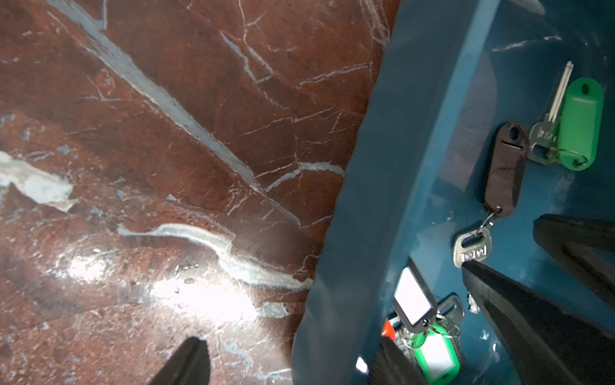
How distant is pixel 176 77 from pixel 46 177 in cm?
5.9

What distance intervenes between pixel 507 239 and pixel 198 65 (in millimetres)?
189

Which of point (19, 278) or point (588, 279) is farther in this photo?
point (588, 279)

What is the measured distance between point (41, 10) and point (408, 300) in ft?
0.641

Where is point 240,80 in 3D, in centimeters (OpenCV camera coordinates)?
(-2.8, -4.3, 12.1)

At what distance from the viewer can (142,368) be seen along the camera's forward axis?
13.3 centimetres

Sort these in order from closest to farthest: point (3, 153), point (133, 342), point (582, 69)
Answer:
point (3, 153), point (133, 342), point (582, 69)

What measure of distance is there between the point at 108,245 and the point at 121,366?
0.175 feet

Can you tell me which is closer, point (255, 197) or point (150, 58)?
point (150, 58)

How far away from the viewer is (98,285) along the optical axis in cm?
11.9

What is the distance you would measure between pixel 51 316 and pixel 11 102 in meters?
0.078

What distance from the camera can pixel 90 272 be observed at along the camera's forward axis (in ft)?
0.384

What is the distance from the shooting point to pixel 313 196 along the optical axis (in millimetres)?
143

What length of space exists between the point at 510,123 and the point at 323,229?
0.113m

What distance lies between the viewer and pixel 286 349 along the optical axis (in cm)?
15.7

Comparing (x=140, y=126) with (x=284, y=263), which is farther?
(x=284, y=263)

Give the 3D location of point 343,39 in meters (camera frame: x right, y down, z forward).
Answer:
(0.015, -0.063, 0.132)

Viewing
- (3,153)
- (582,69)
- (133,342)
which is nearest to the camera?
(3,153)

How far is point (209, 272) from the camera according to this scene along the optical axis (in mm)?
134

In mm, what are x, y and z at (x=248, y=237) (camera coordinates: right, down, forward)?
(-27, 19, 137)

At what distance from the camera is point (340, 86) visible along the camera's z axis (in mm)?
136

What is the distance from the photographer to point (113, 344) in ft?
0.415

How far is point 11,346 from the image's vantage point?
0.113 meters
